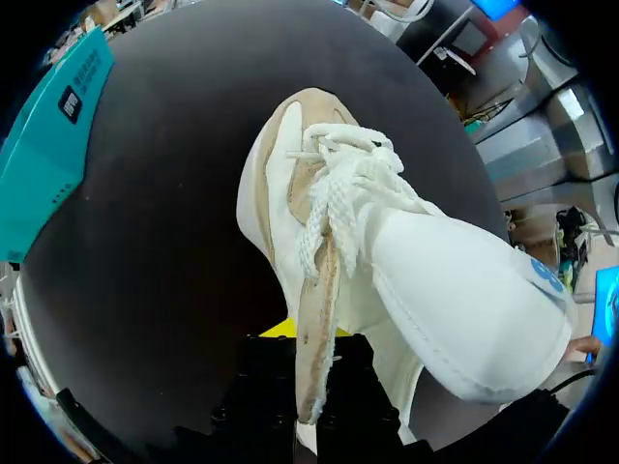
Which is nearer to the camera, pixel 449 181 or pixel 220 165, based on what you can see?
pixel 220 165

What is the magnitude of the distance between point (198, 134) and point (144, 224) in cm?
10.8

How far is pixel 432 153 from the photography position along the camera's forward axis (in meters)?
0.239

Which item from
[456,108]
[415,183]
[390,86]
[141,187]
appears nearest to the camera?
[141,187]

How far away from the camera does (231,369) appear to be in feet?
0.498

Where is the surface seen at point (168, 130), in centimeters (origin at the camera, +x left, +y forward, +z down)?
(15.6, 16.8, -12.1)

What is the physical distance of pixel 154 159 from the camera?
16.1cm

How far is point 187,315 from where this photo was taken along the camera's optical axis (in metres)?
0.151

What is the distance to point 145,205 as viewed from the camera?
15.4 centimetres

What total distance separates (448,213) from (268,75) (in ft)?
0.988

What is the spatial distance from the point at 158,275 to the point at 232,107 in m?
0.192

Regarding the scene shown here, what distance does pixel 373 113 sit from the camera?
8.83 inches

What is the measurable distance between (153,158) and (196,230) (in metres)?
0.103

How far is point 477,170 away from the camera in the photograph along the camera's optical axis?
0.877 ft

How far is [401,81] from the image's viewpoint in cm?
25.7

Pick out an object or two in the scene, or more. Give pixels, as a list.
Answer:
- white tongue (464,291)
- laces (338,189)

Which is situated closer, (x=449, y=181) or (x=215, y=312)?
(x=215, y=312)

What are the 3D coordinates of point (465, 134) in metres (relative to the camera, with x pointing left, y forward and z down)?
(-0.316, 0.278, -0.204)
